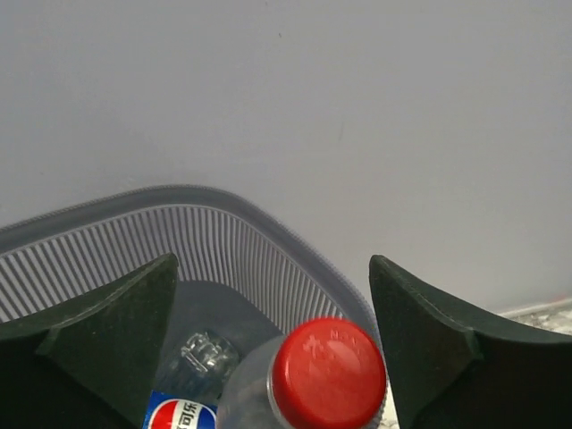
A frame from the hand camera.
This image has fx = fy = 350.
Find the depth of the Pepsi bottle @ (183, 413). 27.7 centimetres, roughly.
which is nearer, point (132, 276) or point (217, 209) Point (132, 276).
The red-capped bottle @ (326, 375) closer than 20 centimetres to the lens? yes
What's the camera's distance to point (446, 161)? Depth: 36.5 centimetres.
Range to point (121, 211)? The depth is 27.7 centimetres.
